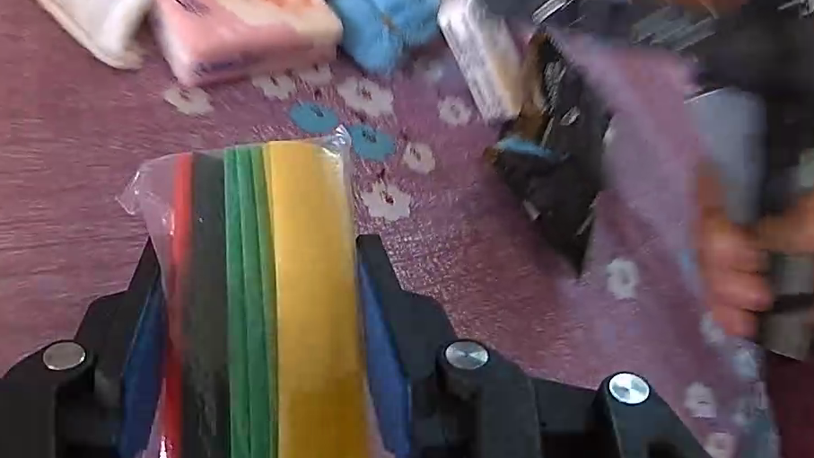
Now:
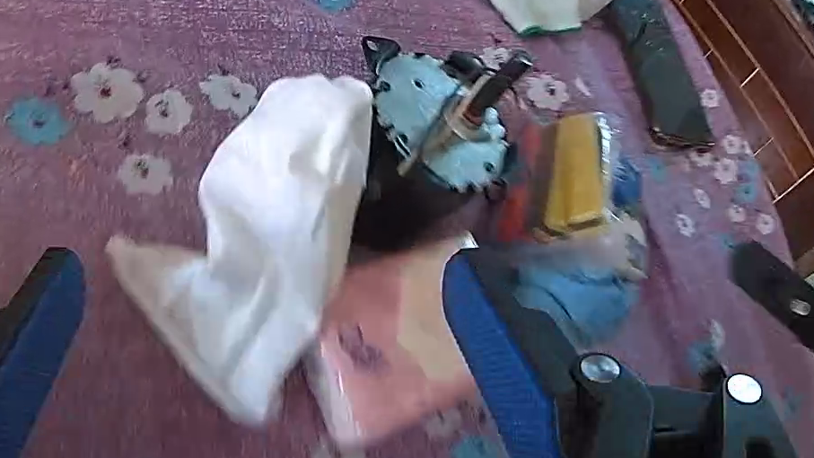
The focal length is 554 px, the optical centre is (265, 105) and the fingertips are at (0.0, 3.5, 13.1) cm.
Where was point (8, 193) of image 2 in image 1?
out of view
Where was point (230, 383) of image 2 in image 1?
[96, 35]
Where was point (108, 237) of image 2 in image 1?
out of view
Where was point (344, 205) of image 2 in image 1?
out of view
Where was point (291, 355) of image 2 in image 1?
[136, 6]
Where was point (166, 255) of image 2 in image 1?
out of view
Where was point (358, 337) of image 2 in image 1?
out of view
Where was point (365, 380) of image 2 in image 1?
[191, 20]
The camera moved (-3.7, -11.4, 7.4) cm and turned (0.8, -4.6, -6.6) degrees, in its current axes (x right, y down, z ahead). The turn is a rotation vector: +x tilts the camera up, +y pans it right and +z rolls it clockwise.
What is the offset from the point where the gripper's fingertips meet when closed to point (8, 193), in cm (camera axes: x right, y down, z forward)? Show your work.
In image 1: out of view, so can't triangulate
Estimated depth ≈ 17.2 cm
Right of the camera ≈ -8.7 cm
Down from the camera ≈ 3.0 cm
Offset = (right, down, depth) - fingertips = (-8.7, 3.0, 17.2) - (0.0, 3.5, 13.1) = (-8.7, -0.5, 4.1) cm
If I closed now, would that point be between the fingertips? no
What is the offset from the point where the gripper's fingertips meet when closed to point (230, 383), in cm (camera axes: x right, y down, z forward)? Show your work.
In image 1: (96, 35)
Lens distortion: too large to triangulate
Estimated depth ≈ 15.0 cm
Right of the camera ≈ -1.0 cm
Down from the camera ≈ 8.3 cm
Offset = (right, down, depth) - fingertips = (-1.0, 8.3, 15.0) - (0.0, 3.5, 13.1) = (-1.0, 4.8, 1.9) cm
If I closed now, would that point be between the fingertips? no
